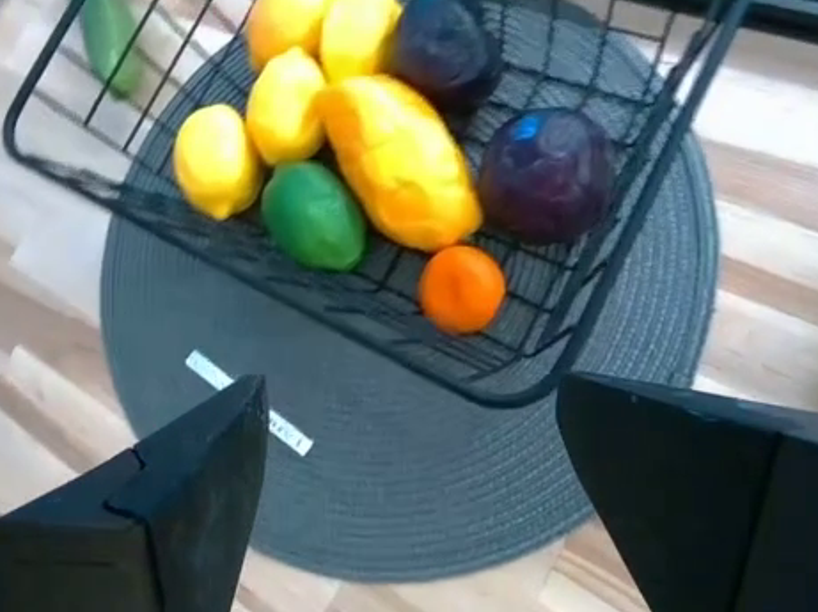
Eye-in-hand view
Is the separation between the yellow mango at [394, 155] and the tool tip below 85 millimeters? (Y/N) N.
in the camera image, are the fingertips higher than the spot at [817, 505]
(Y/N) Y.
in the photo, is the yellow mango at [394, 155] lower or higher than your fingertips The yellow mango at [394, 155] is higher in the photo.
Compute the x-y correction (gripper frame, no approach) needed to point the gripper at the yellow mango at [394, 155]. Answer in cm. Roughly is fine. 1 centimeter to the right and 2 centimeters up.
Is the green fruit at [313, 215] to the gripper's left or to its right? Left.
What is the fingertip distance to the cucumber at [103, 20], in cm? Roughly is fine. 43 centimeters.
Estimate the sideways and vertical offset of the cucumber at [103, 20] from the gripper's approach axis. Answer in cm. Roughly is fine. Shift 20 centimeters left and 10 centimeters up.
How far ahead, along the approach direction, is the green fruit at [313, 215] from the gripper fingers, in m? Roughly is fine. 0.21 meters.
